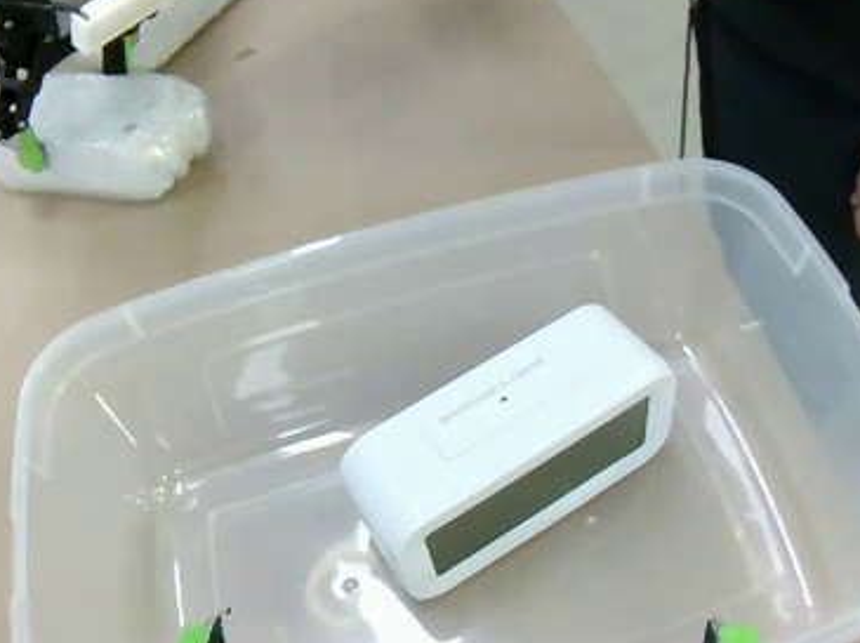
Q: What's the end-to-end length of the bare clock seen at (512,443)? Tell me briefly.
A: 134 millimetres or so.
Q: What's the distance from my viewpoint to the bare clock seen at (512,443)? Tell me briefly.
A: Maybe 320 millimetres.
